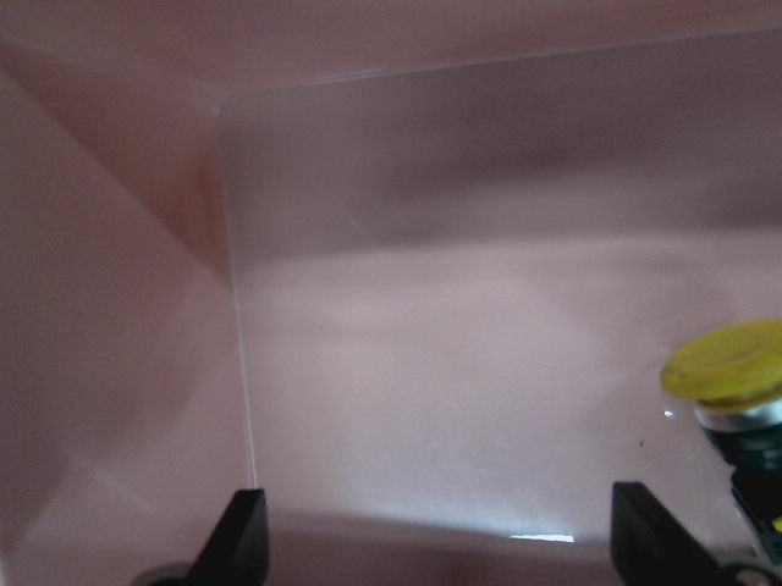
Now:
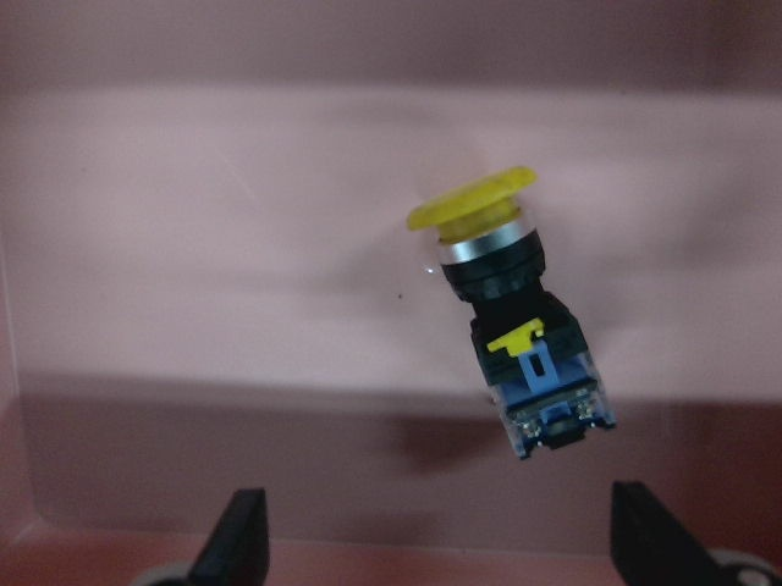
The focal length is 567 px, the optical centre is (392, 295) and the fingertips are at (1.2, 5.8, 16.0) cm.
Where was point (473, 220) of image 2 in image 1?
[751, 392]
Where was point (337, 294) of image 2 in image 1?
[572, 440]
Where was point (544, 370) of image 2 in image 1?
out of view
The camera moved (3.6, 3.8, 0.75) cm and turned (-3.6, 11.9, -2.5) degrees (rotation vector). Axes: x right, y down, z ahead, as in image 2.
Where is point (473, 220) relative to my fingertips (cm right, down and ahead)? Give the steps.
Same point in image 1: (751, 392)
Lens distortion: small
Corrected for the turn = (751, 392) rotated by (3.6, -11.9, 2.5) degrees = (598, 359)
Disparity in y = 359 - 220 = 139 px
Pixels from centre = 359 - 295 = 64 px
Depth = (focal length * move down - pixels from centre * move ahead) / disparity = (567 * 3.8 - 64 * 0.75) / 139 = (2154.6 - 48) / 139 = 2106.6 / 139 = 15.2 cm
Right of the camera = (x - centre x) * depth / focal length = (473 - 392) * 15.2 / 567 = 2.2 cm
Down from the camera = (y - centre y) * depth / focal length = (220 - 295) * 15.2 / 567 = -2.0 cm
Offset = (right, down, depth) - fingertips = (2.2, -2.0, 15.2) - (1.2, 5.8, 16.0) = (1.0, -7.8, -0.8) cm
Between the fingers? no
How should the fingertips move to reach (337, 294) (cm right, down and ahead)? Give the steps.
Same point in image 1: (572, 440)
Lens distortion: small
Corrected for the turn = (572, 440) rotated by (3.6, -11.9, 2.5) degrees = (442, 402)
Disparity in y = 402 - 294 = 108 px
Pixels from centre = 402 - 295 = 107 px
Depth = (focal length * move down - pixels from centre * move ahead) / disparity = (567 * 3.8 - 107 * 0.75) / 108 = (2154.6 - 80.25) / 108 = 2074.35 / 108 = 19.2 cm
Right of the camera = (x - centre x) * depth / focal length = (337 - 392) * 19.2 / 567 = -1.9 cm
Down from the camera = (y - centre y) * depth / focal length = (294 - 295) * 19.2 / 567 = 0.0 cm
Offset = (right, down, depth) - fingertips = (-1.9, 0.0, 19.2) - (1.2, 5.8, 16.0) = (-3.1, -5.8, 3.2) cm
Between the fingers? no
